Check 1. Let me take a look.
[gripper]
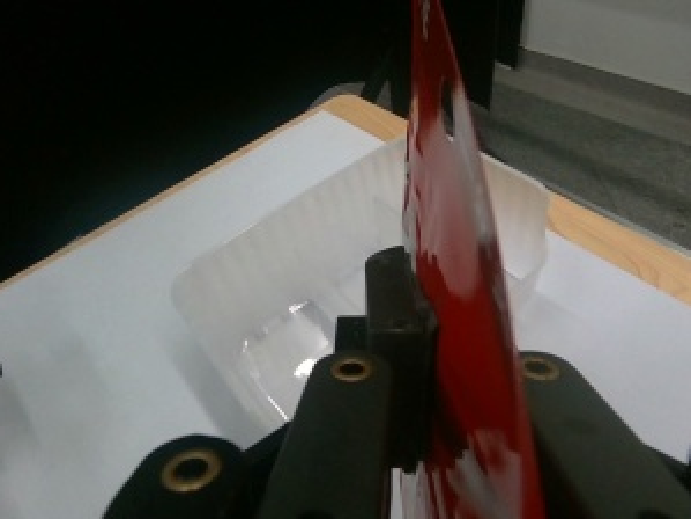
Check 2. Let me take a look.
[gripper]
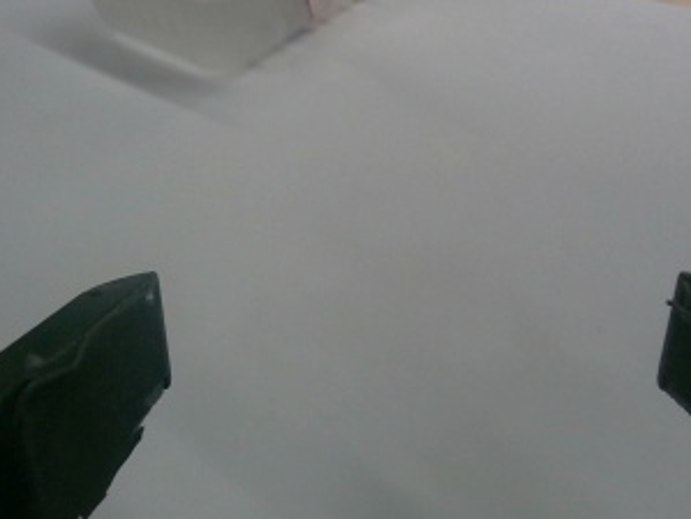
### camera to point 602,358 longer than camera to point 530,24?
No

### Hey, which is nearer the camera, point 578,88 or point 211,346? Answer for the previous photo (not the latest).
Point 211,346

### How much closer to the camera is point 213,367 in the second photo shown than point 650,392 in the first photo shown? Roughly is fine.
12 centimetres

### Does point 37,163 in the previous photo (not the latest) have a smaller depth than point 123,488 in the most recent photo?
No

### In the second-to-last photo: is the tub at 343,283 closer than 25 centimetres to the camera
No

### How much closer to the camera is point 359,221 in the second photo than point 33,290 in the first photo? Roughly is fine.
25 centimetres

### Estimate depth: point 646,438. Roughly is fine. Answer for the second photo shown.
17 centimetres

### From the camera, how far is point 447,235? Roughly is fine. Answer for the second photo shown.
23 centimetres

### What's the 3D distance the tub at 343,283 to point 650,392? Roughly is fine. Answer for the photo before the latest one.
24 centimetres

